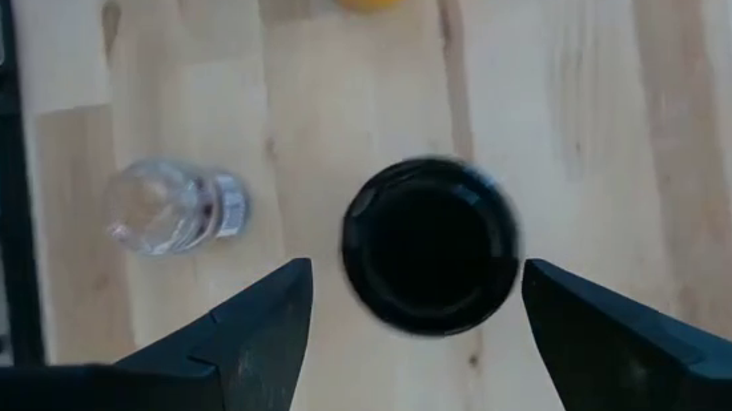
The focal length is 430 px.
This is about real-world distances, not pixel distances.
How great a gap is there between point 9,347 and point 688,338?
1.002ft

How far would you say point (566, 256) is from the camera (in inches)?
7.73

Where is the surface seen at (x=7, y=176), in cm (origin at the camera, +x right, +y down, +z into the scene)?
(-19.9, -1.6, 24.2)

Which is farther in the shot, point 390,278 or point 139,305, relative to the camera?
point 139,305

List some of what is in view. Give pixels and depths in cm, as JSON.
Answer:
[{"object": "dark-lidded jar", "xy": [430, 244], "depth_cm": 10.3}]

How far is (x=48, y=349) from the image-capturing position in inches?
9.34

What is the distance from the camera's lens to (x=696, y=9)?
0.187 meters

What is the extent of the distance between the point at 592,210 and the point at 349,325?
0.418 ft

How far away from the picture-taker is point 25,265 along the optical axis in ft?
0.786

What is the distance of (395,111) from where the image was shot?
0.681 feet

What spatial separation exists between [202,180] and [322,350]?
100mm

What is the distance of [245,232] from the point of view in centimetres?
21.9

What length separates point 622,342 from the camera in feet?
0.221

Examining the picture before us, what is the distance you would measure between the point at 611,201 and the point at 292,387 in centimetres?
17.0

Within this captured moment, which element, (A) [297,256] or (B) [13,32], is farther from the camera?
(B) [13,32]

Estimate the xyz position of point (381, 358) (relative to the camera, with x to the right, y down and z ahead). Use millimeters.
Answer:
(8, 75, 209)

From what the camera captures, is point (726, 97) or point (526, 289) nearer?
point (526, 289)

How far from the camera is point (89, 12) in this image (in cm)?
23.4
